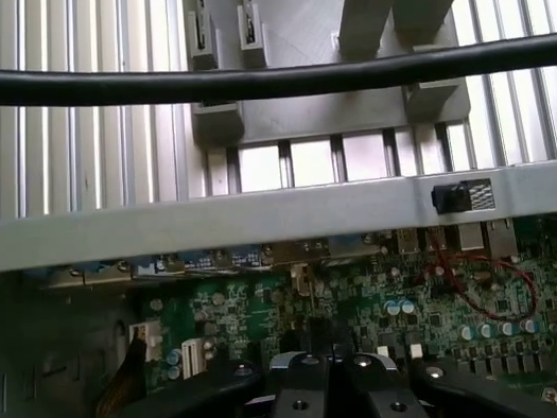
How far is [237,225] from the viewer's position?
131mm

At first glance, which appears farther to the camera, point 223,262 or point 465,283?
point 465,283

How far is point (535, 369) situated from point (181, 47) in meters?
0.341

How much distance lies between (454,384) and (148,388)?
22.7cm

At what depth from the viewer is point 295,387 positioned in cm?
9.8

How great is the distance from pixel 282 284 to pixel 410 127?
5.98 inches

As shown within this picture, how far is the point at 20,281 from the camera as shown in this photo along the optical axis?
0.570 ft

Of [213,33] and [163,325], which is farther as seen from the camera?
[213,33]

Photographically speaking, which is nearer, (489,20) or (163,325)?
(163,325)

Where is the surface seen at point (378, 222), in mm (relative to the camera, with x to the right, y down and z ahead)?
(31, 4, 129)

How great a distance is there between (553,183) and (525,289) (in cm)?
16.9

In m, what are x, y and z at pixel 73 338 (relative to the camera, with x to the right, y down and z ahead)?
(-0.103, 0.066, 0.211)

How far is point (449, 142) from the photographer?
309 mm

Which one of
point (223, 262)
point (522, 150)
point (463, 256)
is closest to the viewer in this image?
point (223, 262)

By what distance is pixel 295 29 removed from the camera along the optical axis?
1.065 ft

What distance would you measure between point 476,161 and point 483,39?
0.327 feet

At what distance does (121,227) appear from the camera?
0.436ft

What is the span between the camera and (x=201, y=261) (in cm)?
17.1

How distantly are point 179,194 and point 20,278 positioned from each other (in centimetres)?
14.6

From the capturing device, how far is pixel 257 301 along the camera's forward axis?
0.910 feet

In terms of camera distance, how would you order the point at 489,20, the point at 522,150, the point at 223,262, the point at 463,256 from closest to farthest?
the point at 223,262
the point at 463,256
the point at 522,150
the point at 489,20

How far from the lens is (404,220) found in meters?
0.130

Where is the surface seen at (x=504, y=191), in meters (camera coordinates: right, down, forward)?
(0.072, -0.006, 0.131)
